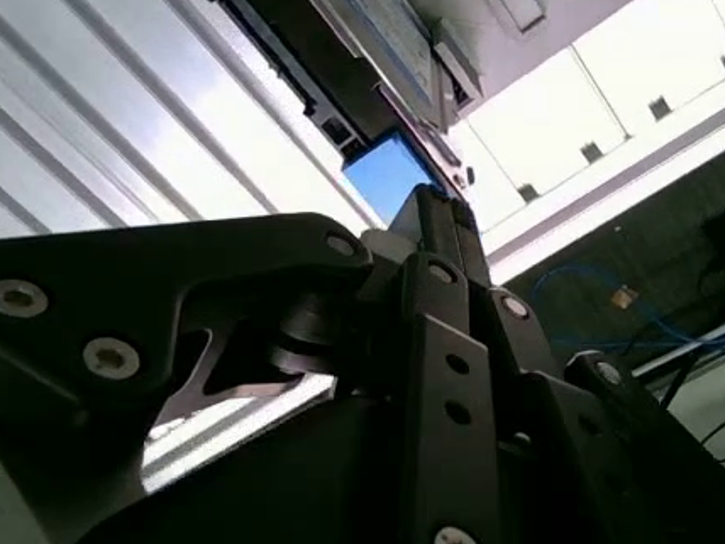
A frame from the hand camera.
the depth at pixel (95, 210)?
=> It's 39.2 cm away.
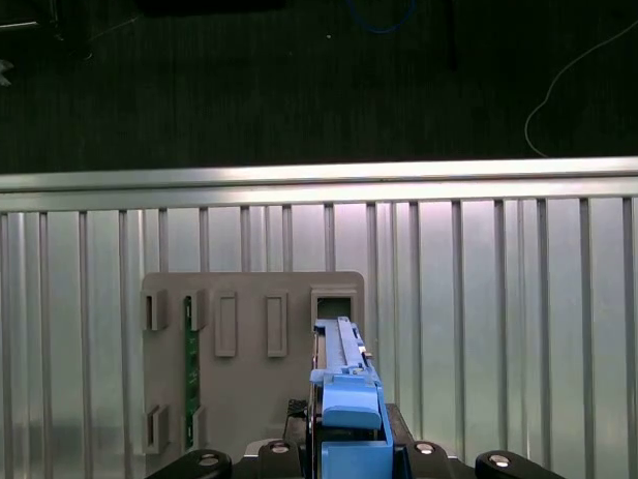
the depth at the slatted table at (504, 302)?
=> It's 38.2 cm away.
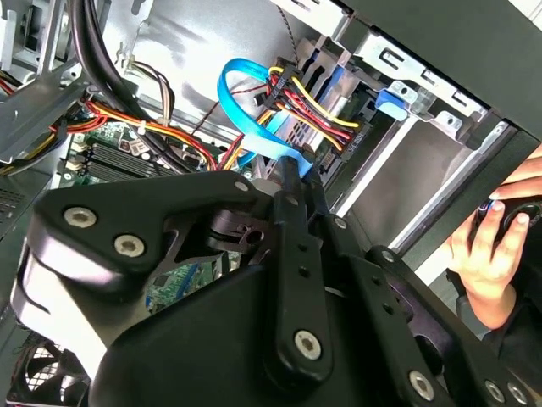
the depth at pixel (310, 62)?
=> It's 25.5 cm away.
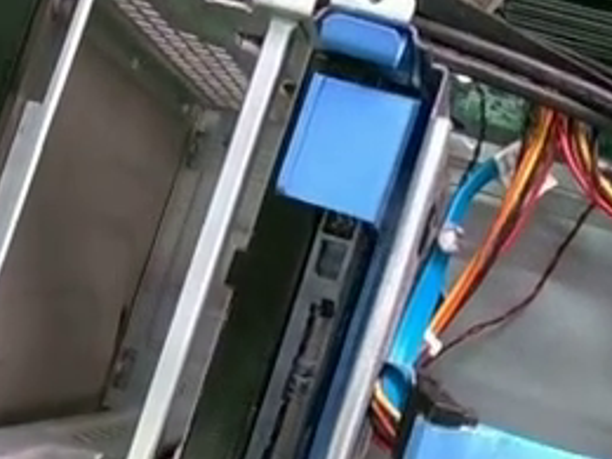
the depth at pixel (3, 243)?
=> It's 19.2 cm away.
